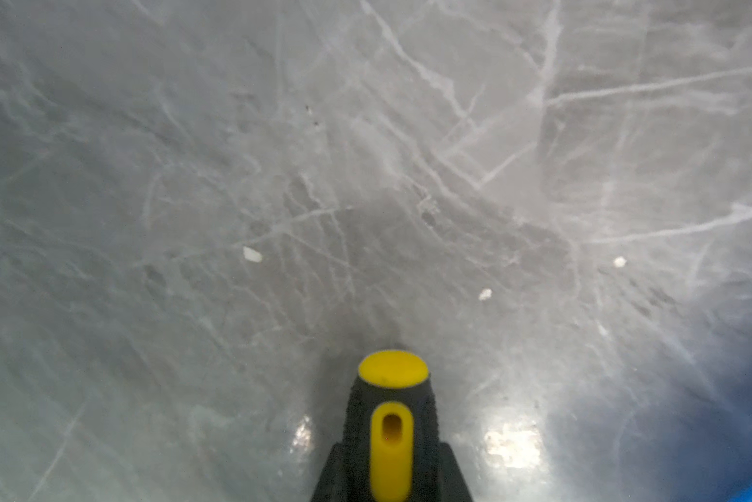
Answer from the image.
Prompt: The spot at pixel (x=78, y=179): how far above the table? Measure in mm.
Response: 0

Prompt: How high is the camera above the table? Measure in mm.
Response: 93

